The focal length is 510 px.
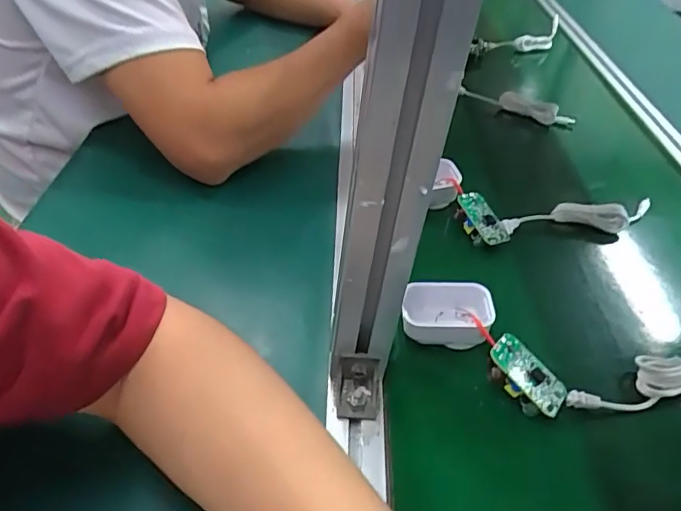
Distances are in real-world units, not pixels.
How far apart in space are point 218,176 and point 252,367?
1.054 ft

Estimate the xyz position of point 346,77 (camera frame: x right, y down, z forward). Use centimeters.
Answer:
(0.8, -22.9, 65.6)

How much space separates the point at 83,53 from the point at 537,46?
0.80 m

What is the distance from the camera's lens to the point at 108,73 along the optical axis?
1.666 ft

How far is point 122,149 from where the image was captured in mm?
561

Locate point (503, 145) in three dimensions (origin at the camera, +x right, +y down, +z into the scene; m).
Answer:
(0.259, -0.174, 0.812)

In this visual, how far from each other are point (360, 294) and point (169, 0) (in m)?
0.36

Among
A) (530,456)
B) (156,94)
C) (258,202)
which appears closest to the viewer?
(530,456)

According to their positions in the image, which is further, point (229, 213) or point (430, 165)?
point (229, 213)

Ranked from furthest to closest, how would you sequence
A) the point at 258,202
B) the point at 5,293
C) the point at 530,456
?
1. the point at 258,202
2. the point at 530,456
3. the point at 5,293

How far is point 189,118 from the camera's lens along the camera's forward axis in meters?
0.49

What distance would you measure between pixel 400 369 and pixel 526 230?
9.36 inches

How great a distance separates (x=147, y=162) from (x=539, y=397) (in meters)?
0.45

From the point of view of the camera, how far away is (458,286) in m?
0.42

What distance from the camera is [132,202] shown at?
0.56 metres

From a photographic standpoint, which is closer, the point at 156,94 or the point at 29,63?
the point at 156,94

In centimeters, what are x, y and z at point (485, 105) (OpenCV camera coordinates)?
(21.8, -22.6, 77.1)

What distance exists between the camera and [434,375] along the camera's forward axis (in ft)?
1.33

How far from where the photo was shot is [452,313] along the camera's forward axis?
0.44 metres

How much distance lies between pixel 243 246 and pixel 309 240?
3.12 inches

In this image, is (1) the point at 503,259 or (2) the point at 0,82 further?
(2) the point at 0,82

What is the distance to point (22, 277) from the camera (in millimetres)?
233

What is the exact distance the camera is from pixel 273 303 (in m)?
0.61
